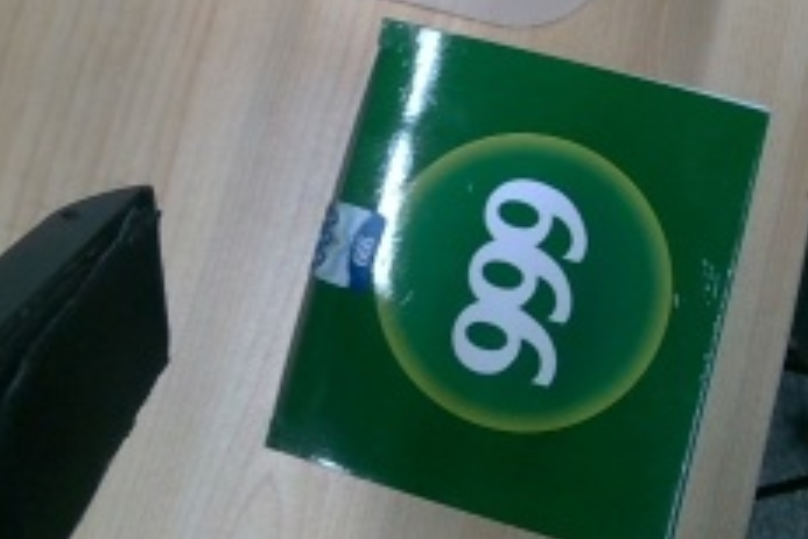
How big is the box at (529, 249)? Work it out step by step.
True span ≈ 8.4 cm
Edge pixels: (465, 507), (575, 66)
Span in pixels = √((575 − 465)² + (507 − 66)²) = 455 px
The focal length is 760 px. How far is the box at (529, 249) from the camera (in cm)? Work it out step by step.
Depth = focal length × true span ÷ span in pixels = 760 × 8.4 ÷ 455 = 14.0 cm
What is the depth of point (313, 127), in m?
0.228
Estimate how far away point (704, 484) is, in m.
0.204
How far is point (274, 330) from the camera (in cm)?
22.2
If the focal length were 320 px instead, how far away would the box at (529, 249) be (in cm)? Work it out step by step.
Depth = focal length × true span ÷ span in pixels = 320 × 8.4 ÷ 455 = 5.9 cm
